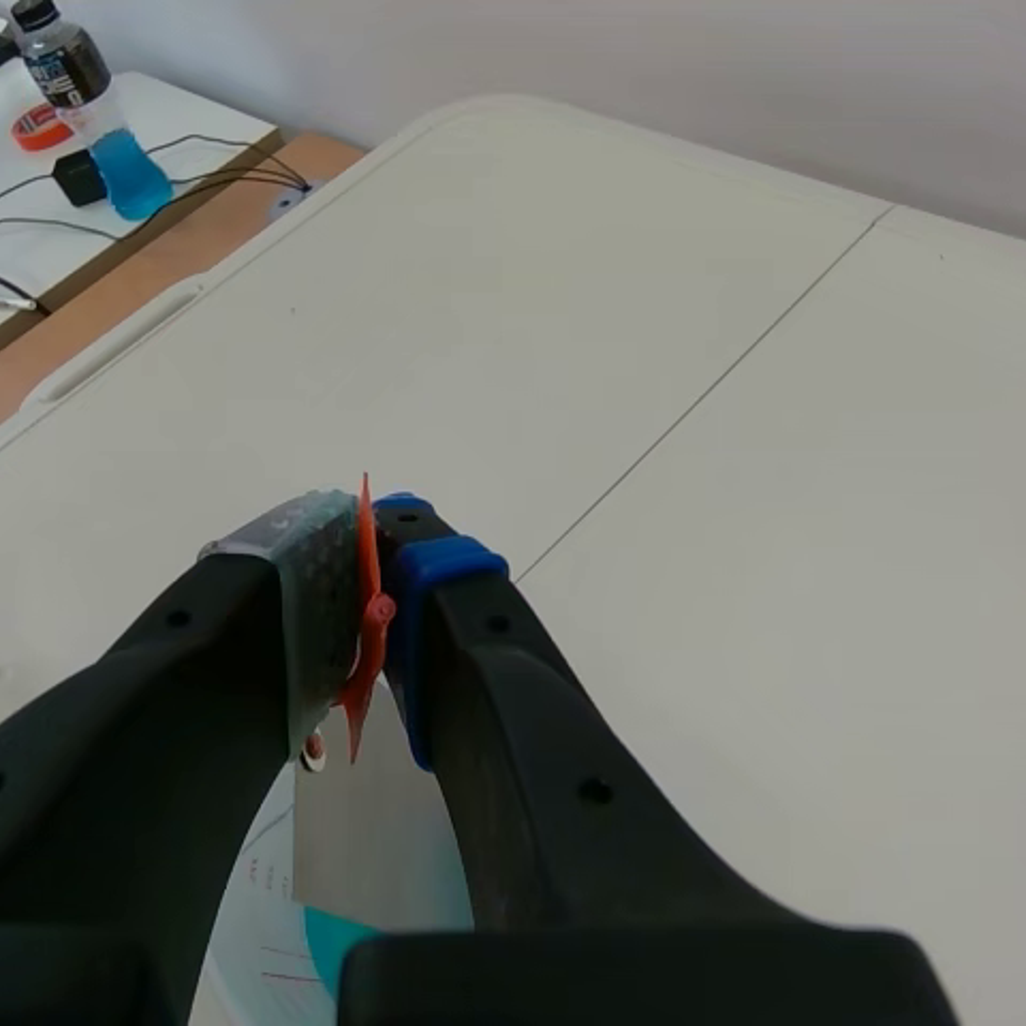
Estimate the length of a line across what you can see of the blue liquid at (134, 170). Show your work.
True size ≈ 5.6 cm
Opposite edges: (107, 189), (150, 160)
Apparent size = sqrt((150 - 107)^2 + (189 - 160)^2) = 52 px
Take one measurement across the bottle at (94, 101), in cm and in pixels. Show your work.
True size ≈ 5.7 cm
Opposite edges: (65, 119), (113, 91)
Apparent size = sqrt((113 - 65)^2 + (119 - 91)^2) = 56 px
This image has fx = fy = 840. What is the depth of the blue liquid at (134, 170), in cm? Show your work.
Distance = focal length * true size / apparent size = 840 * 5.6 / 52 = 90.5 cm
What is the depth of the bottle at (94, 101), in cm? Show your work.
Distance = focal length * true size / apparent size = 840 * 5.7 / 56 = 85.5 cm
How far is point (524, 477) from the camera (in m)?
0.34
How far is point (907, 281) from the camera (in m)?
0.35
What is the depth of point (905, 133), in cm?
49.8
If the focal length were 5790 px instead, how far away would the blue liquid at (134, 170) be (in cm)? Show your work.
Distance = focal length * true size / apparent size = 5790 * 5.6 / 52 = 623.5 cm
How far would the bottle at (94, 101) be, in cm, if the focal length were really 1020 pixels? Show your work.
Distance = focal length * true size / apparent size = 1020 * 5.7 / 56 = 103.8 cm
